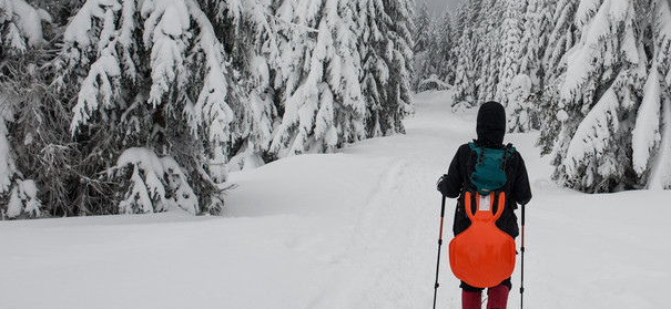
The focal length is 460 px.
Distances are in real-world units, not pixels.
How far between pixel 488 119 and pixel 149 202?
21.4 ft

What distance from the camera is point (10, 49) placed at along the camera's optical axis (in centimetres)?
773

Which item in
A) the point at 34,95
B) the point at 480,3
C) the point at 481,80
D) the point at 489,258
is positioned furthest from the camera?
the point at 480,3

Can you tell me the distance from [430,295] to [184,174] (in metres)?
5.76

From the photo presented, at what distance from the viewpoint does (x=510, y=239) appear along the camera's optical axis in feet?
11.9

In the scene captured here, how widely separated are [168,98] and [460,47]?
58.6m

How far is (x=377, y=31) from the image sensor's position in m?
24.7

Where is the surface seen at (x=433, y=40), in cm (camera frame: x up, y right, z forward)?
(1955, 1679, 7812)

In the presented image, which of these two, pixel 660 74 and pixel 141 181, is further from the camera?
pixel 660 74

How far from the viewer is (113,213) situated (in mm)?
8741

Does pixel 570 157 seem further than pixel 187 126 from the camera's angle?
Yes

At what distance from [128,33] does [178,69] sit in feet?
3.21

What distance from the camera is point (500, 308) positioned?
12.5 ft

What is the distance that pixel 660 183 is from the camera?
1025 cm

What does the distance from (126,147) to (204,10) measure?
2.94m

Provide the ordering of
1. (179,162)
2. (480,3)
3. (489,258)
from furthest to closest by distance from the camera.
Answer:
(480,3)
(179,162)
(489,258)

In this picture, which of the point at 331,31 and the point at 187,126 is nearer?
the point at 187,126

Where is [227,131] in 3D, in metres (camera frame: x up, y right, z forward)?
(0.42, -1.90, 8.43)

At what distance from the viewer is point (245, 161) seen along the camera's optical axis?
1917 cm

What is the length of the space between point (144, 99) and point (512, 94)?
31.3 metres

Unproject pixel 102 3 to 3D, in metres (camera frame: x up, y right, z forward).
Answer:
(2.47, -3.79, 7.85)

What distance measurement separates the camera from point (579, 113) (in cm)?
1173

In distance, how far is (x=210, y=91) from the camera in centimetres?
834
